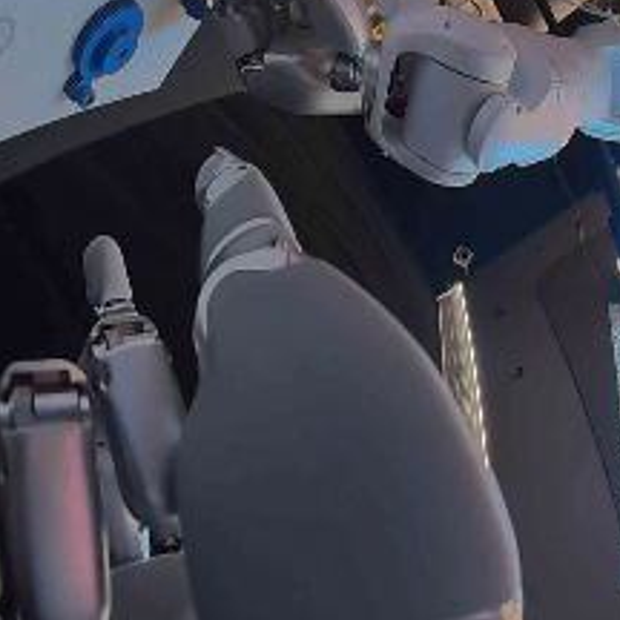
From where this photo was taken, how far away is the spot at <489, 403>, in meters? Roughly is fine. roughly 1.94 m
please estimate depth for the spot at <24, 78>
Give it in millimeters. roughly 189 mm
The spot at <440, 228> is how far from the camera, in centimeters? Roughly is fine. roughly 278 cm
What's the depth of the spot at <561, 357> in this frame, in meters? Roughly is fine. roughly 1.79 m
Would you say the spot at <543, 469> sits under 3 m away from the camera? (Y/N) Y
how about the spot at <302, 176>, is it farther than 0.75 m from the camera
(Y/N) Y
